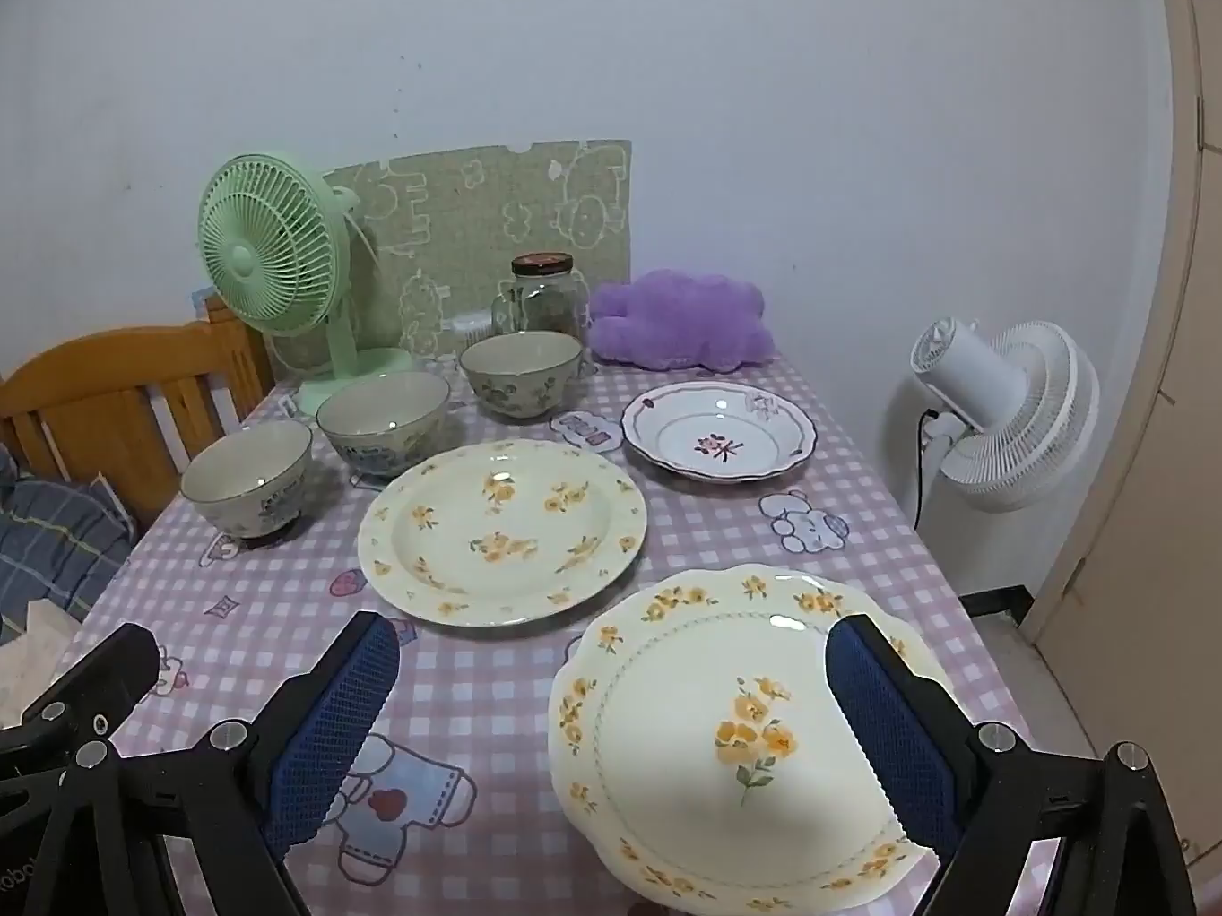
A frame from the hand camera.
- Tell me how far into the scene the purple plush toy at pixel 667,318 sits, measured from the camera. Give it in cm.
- 64.1 cm
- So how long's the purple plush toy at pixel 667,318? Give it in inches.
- 8.3 in
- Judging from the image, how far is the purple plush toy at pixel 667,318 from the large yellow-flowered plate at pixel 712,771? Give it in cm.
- 51.5 cm
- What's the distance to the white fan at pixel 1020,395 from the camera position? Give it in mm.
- 576 mm
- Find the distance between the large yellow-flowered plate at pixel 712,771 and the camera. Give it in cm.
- 24.5 cm
